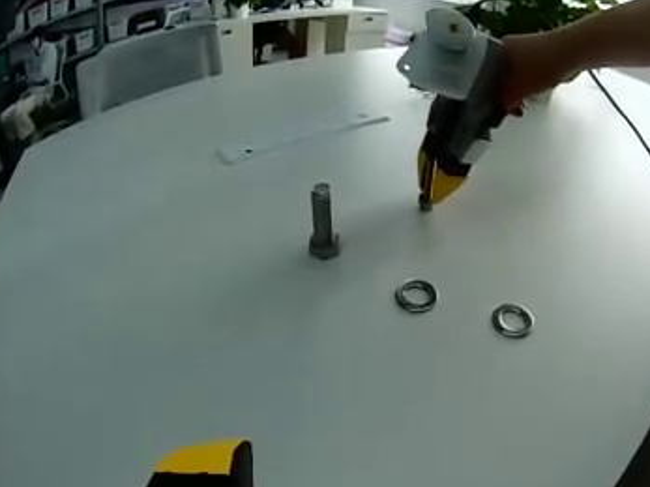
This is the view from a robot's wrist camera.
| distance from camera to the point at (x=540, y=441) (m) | 0.20 |
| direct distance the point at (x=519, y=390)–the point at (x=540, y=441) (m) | 0.04 |
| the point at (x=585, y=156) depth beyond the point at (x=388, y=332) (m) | 0.26 |
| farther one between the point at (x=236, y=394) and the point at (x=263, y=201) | point at (x=263, y=201) |
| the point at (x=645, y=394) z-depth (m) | 0.21 |
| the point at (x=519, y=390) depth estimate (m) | 0.23 |
